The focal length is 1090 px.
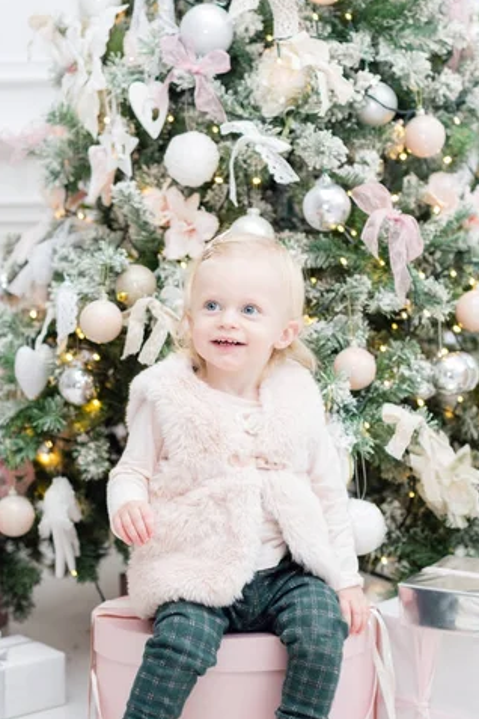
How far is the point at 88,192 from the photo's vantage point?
1852mm

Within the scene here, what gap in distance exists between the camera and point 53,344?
71.7 inches

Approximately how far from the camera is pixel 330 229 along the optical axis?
1717 millimetres

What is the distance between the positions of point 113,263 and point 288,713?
0.75 metres

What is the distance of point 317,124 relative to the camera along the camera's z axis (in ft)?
5.67

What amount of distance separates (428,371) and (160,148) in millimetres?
579

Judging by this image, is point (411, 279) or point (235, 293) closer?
point (235, 293)

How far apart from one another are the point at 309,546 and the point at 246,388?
23 centimetres

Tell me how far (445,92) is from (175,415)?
74 centimetres

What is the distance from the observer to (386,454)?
1734mm

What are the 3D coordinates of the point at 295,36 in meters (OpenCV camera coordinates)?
(0.08, -0.48, 1.63)

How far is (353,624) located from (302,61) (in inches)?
32.3

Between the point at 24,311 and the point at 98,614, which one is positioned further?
the point at 24,311

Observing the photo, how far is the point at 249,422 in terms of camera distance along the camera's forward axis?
1448 millimetres

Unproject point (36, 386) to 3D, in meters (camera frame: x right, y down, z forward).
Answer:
(-0.33, 0.04, 1.76)

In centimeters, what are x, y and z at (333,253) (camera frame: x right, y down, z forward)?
(15, -16, 171)

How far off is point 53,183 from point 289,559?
0.80m

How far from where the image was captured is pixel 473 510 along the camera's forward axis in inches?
68.1

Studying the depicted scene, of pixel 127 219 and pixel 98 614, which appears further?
pixel 127 219

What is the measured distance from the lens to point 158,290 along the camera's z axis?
1.73 meters

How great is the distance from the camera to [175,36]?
5.55 feet
